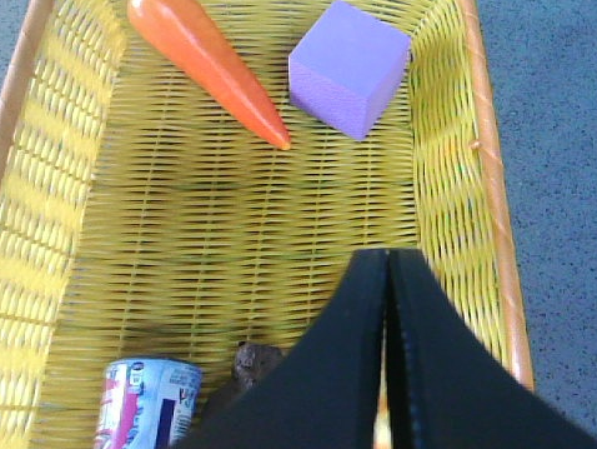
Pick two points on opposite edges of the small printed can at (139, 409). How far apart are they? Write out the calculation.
Physical size: about 4.3 cm
Endpoints: (101, 403), (191, 418)
Size in the image = sqrt((191 - 101)^2 + (418 - 403)^2) = 91 px
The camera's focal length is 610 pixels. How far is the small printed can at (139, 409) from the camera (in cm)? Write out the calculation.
Depth = focal length * physical size / size in the image = 610 * 4.3 / 91 = 28.8 cm
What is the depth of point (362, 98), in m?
0.383
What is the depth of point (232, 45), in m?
0.447
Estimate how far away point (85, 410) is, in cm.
33.3
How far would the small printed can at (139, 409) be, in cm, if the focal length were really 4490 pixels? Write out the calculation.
Depth = focal length * physical size / size in the image = 4490 * 4.3 / 91 = 212.2 cm
